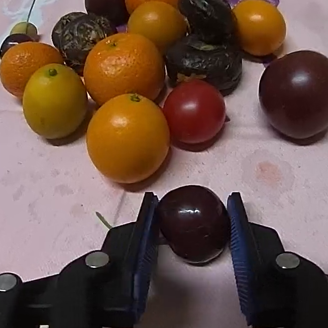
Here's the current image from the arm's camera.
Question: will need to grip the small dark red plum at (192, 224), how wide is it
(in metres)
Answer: Approx. 0.025 m

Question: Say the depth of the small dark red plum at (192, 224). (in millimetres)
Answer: Approx. 105 mm

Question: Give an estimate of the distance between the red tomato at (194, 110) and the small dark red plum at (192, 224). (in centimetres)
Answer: Approx. 5.3 cm

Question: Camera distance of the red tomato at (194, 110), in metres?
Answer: Approx. 0.138 m

